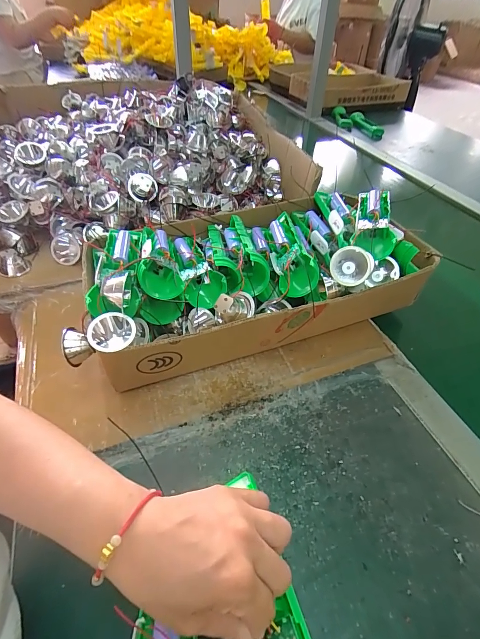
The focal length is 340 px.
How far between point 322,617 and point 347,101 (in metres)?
1.077

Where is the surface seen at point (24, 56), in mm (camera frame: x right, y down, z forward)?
(-629, -767, 997)

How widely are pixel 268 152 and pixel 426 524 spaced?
0.560 metres

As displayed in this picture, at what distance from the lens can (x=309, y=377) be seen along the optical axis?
391 millimetres

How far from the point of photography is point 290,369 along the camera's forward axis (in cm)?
39.9

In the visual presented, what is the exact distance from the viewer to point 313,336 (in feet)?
1.399

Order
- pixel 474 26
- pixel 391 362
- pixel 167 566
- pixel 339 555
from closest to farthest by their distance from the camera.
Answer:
pixel 167 566
pixel 339 555
pixel 391 362
pixel 474 26

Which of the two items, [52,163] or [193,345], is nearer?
[193,345]

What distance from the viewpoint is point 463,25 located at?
173.0 cm

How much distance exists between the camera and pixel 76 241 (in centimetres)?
50.1

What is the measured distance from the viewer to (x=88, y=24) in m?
0.954

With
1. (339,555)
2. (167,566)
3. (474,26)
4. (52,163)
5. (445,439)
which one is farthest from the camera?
(474,26)

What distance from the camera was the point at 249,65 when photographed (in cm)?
104.9

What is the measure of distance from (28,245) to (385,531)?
556 millimetres

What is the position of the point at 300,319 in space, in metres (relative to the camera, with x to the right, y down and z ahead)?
(0.067, 0.000, 0.382)

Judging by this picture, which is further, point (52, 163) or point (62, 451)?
point (52, 163)

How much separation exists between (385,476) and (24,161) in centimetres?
60.1

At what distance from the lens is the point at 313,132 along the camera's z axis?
38.99 inches

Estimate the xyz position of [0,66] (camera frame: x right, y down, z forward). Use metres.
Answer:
(-0.668, -0.707, 0.955)

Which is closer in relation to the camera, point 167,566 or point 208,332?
point 167,566

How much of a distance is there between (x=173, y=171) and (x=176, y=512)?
0.460 meters

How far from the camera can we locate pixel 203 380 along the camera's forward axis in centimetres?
39.0

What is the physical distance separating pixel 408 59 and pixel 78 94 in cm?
101.2
